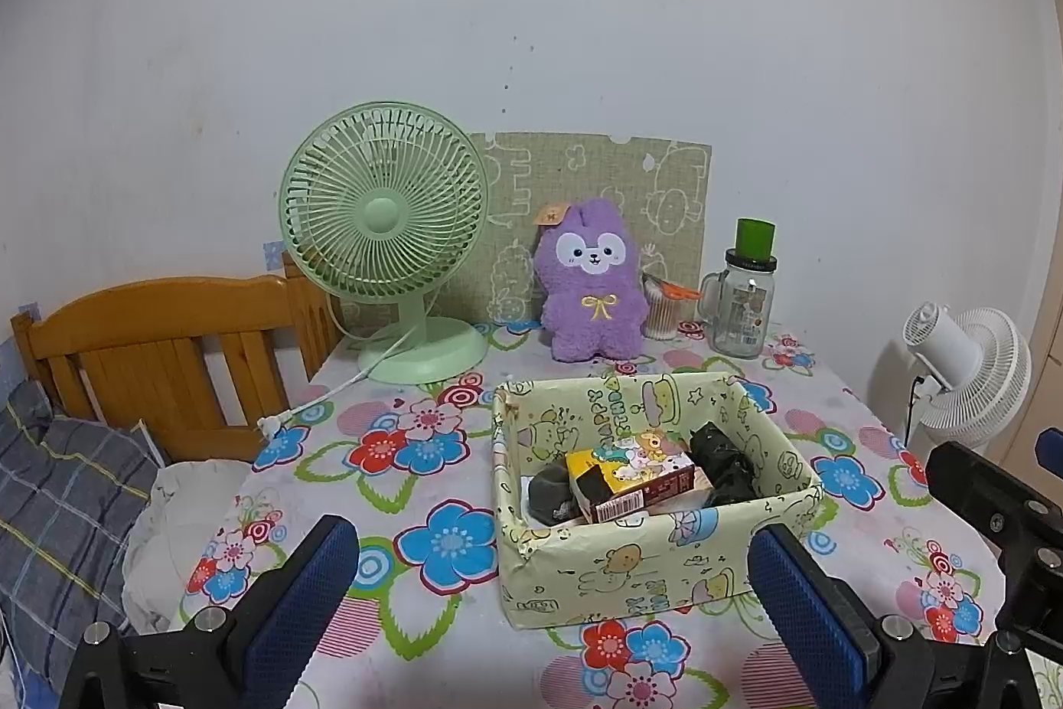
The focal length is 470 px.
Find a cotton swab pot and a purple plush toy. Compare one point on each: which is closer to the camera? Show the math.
Cotton swab pot: pixel (664, 310), depth ~ 63.9 cm
Purple plush toy: pixel (589, 292), depth ~ 57.5 cm
Depths: 57.5 < 63.9
Answer: purple plush toy
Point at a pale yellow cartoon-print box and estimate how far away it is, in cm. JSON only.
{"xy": [645, 563], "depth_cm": 23.8}
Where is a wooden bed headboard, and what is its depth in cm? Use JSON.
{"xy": [163, 348], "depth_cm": 63.9}
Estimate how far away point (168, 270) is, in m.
0.600
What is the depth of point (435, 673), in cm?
24.3
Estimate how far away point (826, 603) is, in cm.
7.2
